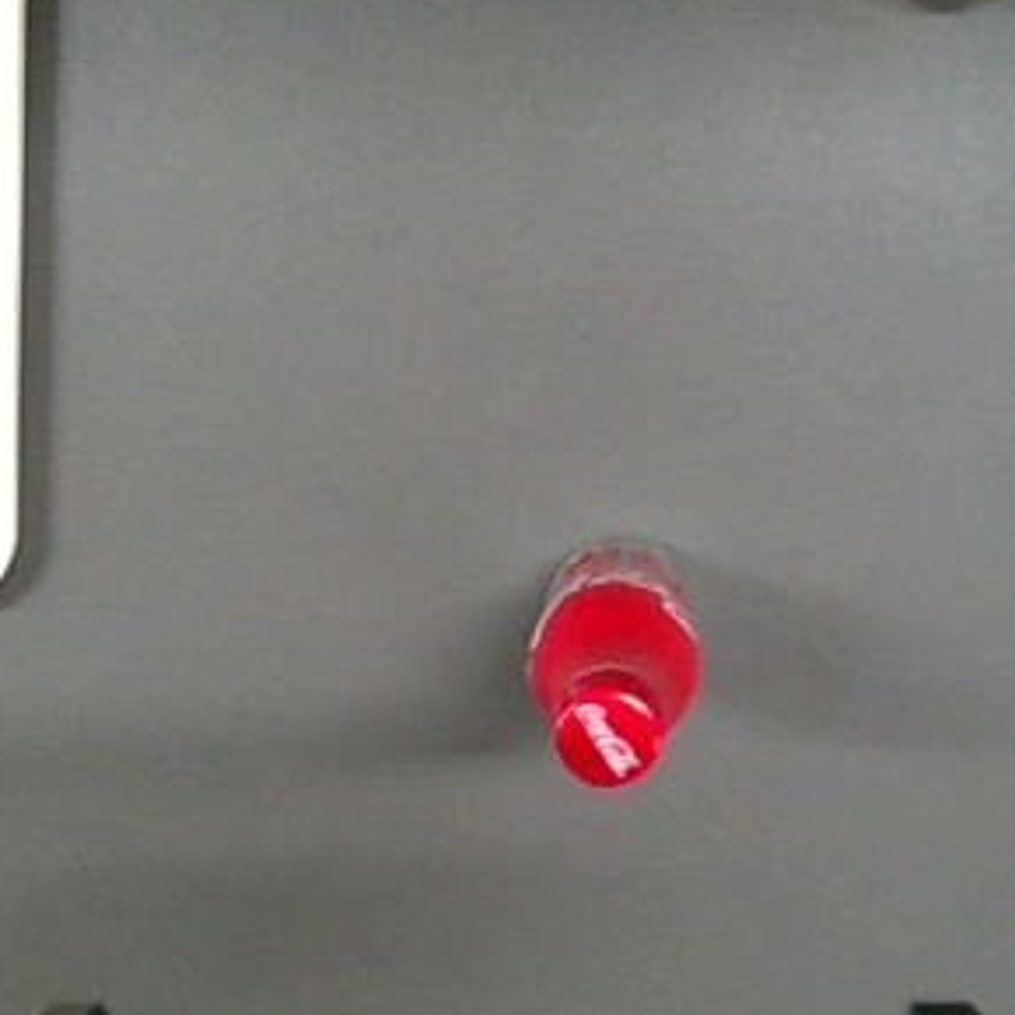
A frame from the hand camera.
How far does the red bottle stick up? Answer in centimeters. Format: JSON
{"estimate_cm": 18.0}
